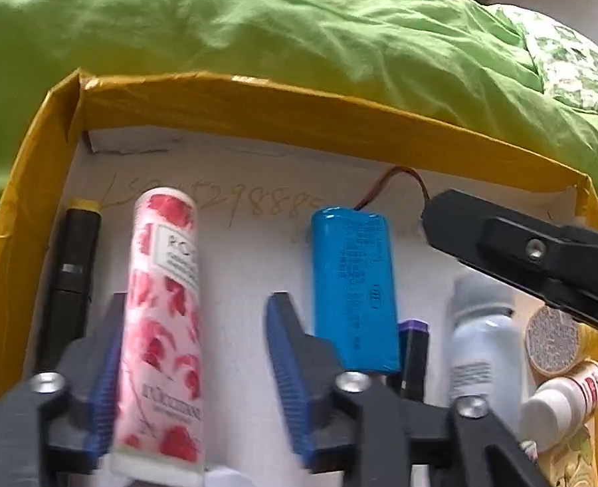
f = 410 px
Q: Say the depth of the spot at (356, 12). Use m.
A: 0.28 m.
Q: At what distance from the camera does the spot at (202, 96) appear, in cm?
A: It's 14 cm away.
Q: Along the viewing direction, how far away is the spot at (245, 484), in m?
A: It's about 0.10 m away.
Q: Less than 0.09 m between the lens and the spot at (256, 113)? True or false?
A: False
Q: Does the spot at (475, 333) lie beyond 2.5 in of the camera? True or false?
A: True
